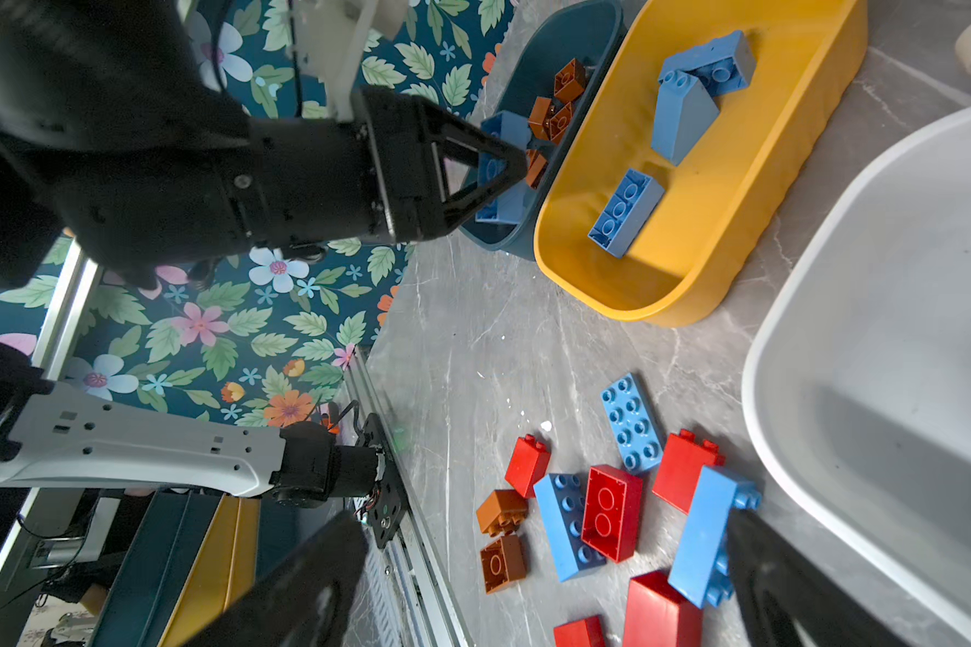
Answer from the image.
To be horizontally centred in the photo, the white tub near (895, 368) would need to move left.
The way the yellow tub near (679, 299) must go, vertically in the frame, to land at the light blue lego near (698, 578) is down.
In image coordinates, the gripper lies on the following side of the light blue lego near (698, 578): left.
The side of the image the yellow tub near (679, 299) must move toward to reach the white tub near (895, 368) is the right.
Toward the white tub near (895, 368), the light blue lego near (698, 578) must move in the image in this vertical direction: up.
